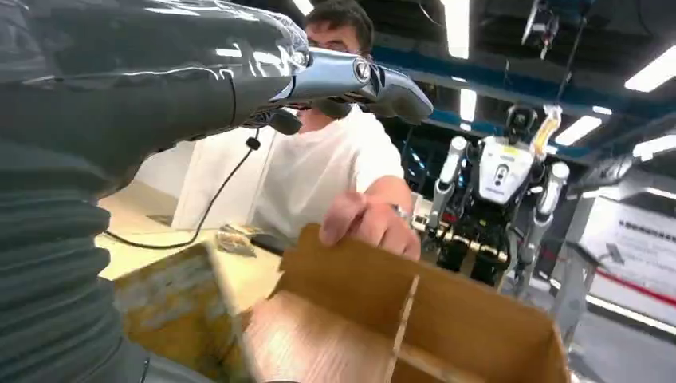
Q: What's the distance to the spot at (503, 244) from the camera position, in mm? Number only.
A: 1919
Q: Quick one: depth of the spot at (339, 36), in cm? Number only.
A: 70.8
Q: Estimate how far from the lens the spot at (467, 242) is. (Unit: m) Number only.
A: 1.960
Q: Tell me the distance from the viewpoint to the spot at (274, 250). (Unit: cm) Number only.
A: 60.3
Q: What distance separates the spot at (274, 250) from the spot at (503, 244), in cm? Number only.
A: 168.6
